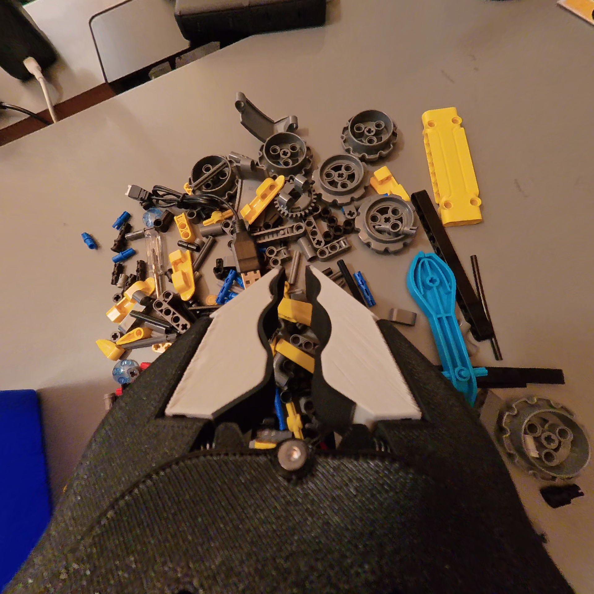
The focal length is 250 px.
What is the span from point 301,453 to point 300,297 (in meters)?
0.114

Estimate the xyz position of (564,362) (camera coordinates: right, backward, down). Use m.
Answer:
(0.153, -0.143, 0.037)

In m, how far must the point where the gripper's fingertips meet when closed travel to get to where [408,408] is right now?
0.102

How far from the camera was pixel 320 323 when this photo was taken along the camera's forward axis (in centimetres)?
10.1

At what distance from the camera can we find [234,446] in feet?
0.184

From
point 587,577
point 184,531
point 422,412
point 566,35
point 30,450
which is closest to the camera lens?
point 184,531

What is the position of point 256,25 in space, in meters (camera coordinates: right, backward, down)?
(-0.035, -0.218, -0.237)

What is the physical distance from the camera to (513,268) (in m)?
0.157

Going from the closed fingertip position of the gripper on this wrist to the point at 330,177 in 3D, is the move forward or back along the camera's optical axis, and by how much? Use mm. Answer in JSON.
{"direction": "forward", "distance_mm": 24}

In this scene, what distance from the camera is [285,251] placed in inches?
6.64

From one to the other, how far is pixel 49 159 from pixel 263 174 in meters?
0.204

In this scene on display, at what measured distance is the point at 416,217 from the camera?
0.562 feet

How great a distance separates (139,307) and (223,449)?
0.150m

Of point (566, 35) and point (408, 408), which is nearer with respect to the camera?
point (408, 408)

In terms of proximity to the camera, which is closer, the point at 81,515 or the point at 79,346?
the point at 81,515

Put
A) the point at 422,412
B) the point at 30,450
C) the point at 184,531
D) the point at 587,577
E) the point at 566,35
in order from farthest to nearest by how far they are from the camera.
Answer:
the point at 566,35, the point at 30,450, the point at 587,577, the point at 422,412, the point at 184,531

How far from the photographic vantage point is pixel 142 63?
0.760 feet

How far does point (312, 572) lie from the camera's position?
0.125ft

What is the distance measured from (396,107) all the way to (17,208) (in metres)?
0.321

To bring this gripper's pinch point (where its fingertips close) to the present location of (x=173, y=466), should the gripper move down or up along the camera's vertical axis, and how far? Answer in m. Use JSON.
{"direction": "down", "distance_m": 0.049}

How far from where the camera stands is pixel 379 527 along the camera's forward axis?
4.3 cm

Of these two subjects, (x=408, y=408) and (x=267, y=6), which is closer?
(x=408, y=408)

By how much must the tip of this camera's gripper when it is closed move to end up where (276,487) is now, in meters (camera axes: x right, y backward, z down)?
(-0.004, 0.105, 0.051)

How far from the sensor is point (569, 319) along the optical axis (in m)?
0.147

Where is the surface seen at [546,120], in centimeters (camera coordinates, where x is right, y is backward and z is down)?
(17.6, -17.6, -12.5)

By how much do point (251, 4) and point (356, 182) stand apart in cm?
18.5

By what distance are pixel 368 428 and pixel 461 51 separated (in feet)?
0.937
